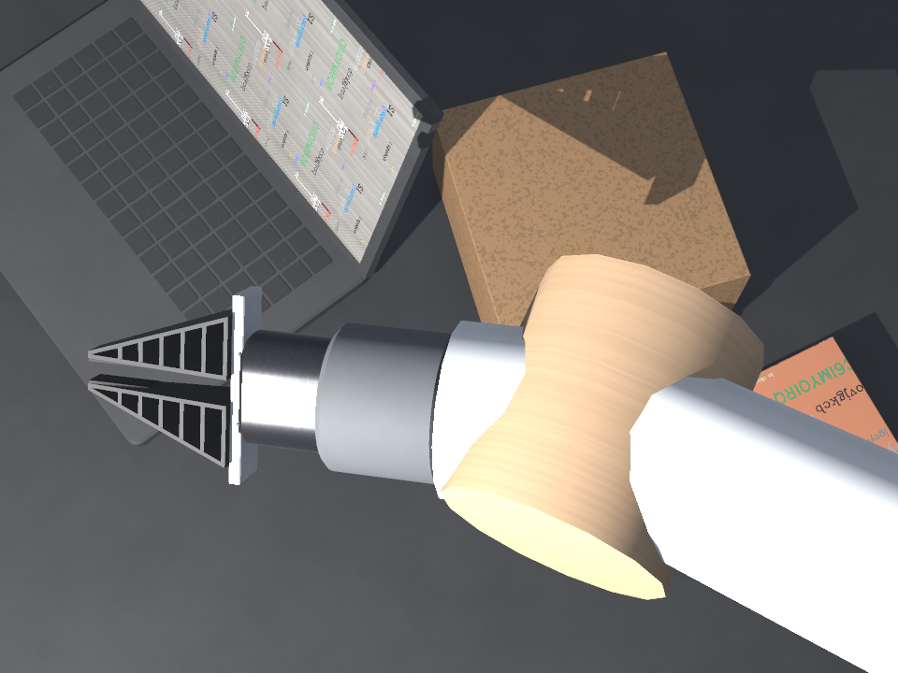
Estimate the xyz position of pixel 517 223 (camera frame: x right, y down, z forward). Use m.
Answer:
(0.047, -0.078, 1.038)

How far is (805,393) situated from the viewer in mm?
1059

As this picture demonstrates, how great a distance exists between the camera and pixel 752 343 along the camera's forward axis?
2.175ft

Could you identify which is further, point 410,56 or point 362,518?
point 410,56

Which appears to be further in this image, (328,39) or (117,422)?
(117,422)

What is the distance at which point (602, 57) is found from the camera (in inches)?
46.75

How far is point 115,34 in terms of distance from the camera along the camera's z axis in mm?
1180

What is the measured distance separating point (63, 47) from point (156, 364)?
54.5cm

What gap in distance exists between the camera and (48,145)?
1150 mm

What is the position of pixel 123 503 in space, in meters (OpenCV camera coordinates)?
(-0.232, 0.119, 1.074)

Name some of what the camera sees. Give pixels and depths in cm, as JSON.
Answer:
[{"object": "box", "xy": [583, 185], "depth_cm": 104.7}]

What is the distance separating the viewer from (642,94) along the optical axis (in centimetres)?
106.9

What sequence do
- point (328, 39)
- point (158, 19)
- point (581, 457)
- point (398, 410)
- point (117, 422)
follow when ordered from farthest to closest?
1. point (158, 19)
2. point (117, 422)
3. point (328, 39)
4. point (398, 410)
5. point (581, 457)

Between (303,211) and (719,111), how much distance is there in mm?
333

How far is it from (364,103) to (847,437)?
0.502 m

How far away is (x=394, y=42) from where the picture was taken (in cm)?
119.2

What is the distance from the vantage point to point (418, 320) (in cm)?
111.8

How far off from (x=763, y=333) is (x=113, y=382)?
0.555 m
